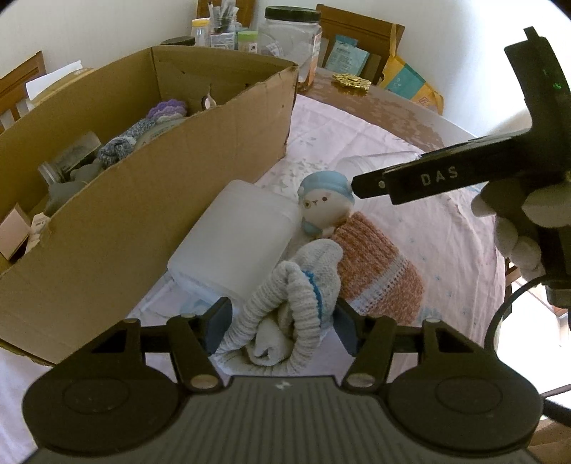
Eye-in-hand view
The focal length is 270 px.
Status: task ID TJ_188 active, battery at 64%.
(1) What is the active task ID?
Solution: The active task ID is TJ_188.
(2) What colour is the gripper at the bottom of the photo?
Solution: The gripper is black.
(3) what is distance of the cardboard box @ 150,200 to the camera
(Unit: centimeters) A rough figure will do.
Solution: 13 cm
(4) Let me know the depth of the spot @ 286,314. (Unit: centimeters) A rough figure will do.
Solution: 12 cm
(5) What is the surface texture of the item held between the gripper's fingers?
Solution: Ribbed and bumpy
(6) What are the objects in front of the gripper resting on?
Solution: They are resting on a table covered with a pale cloth.
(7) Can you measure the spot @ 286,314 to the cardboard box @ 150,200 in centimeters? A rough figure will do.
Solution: 9 cm
